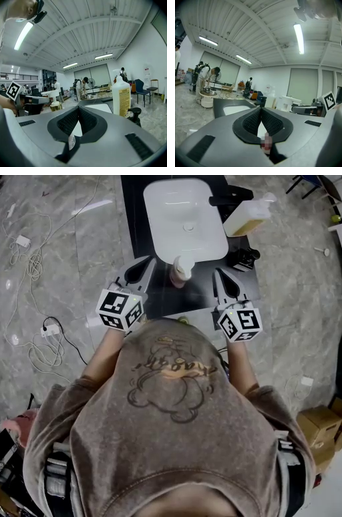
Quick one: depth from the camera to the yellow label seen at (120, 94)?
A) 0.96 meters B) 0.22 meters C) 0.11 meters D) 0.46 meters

B

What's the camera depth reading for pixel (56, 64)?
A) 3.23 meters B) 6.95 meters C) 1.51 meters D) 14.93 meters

A

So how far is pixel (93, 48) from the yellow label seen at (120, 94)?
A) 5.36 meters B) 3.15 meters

B

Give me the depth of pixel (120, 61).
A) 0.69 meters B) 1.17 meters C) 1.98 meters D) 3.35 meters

D

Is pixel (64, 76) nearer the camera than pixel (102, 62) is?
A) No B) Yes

A

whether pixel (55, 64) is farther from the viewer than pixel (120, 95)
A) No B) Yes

B

